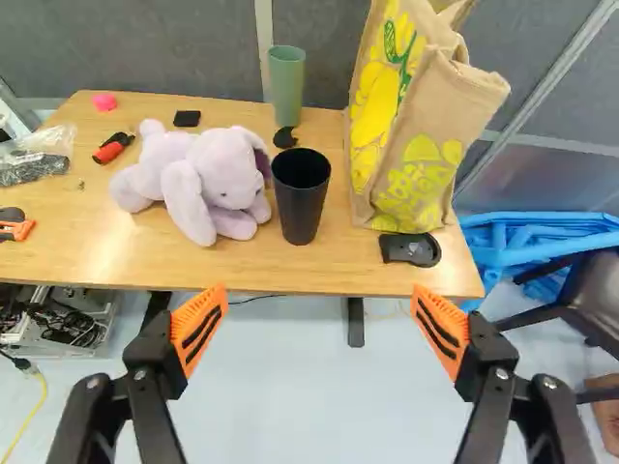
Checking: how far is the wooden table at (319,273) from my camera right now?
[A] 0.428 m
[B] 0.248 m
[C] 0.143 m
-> A
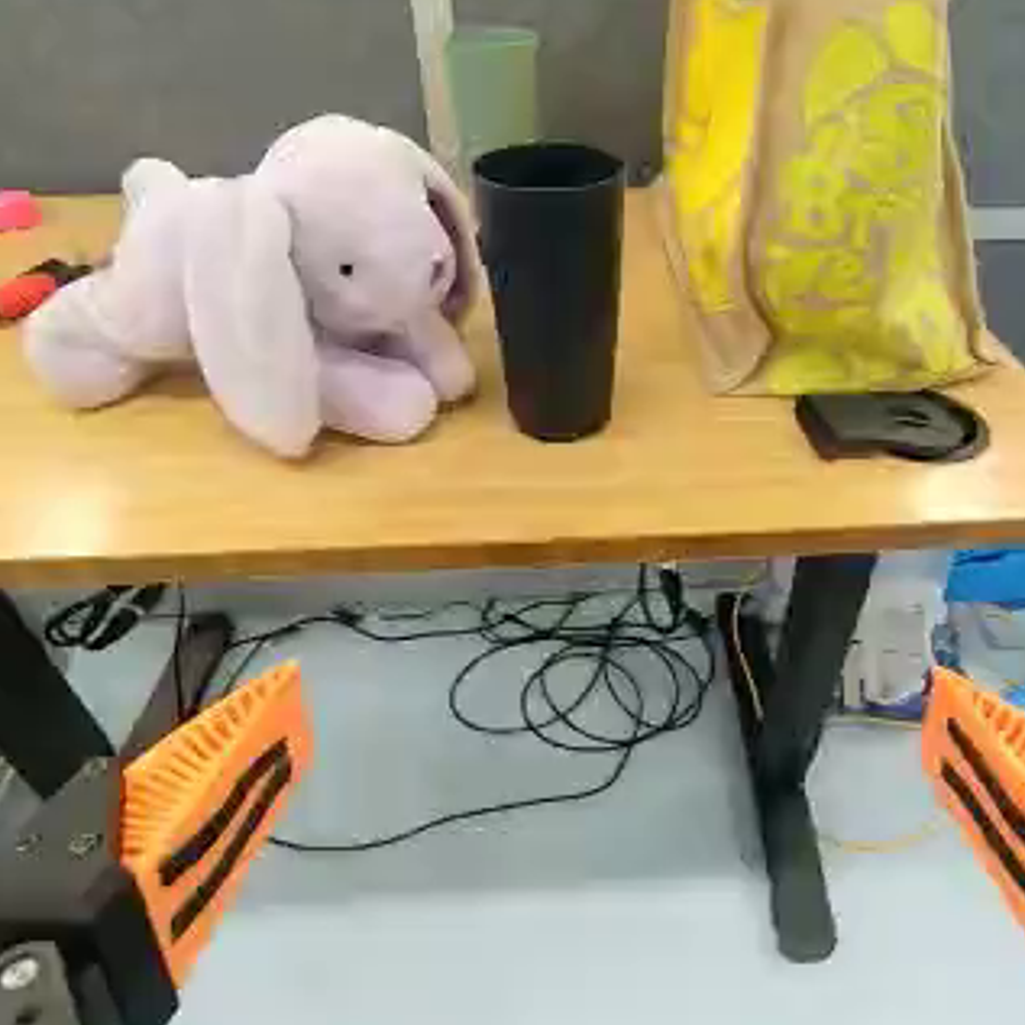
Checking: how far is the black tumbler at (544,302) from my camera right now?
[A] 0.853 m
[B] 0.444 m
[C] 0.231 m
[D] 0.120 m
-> B
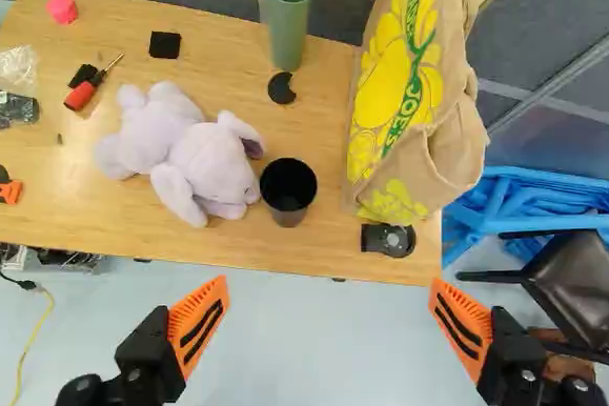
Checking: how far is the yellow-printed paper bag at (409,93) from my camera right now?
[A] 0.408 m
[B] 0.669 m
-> A
